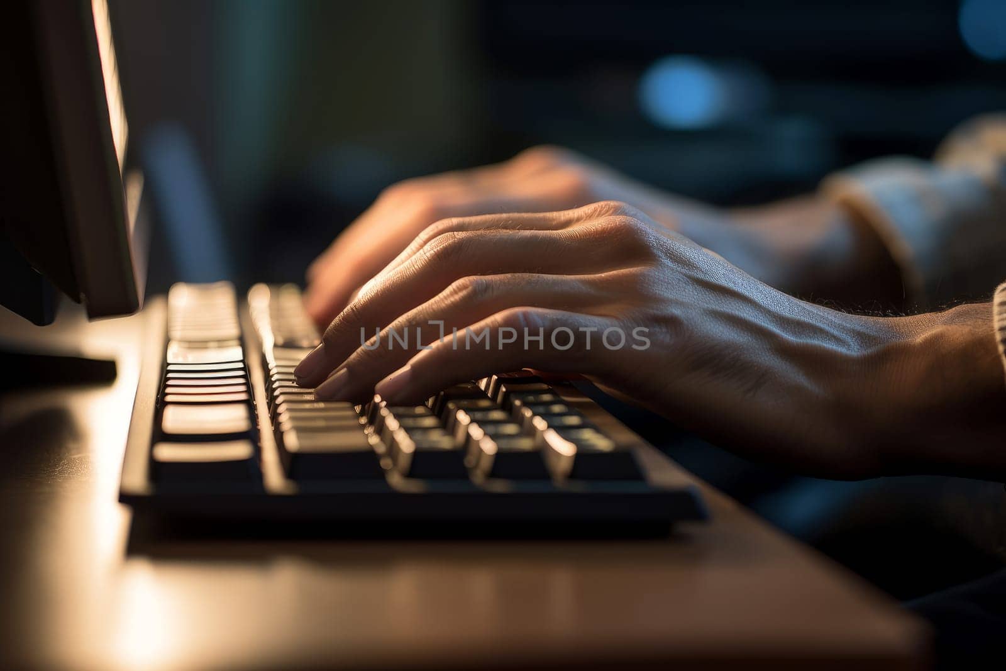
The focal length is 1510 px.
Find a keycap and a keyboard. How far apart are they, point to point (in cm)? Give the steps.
Keycap: at (332, 454), depth ~ 42.3 cm
Keyboard: at (370, 448), depth ~ 42.5 cm
Offset across the image ~ 1.0 cm
Depth offset = 42.5 - 42.3 = 0.2 cm
Distance = sqrt(offset across the image**2 + depth offset**2) = sqrt(1.0**2 + 0.2**2) = 1.0 cm
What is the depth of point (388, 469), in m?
0.431
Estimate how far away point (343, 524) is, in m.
0.421
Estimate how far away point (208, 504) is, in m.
0.416
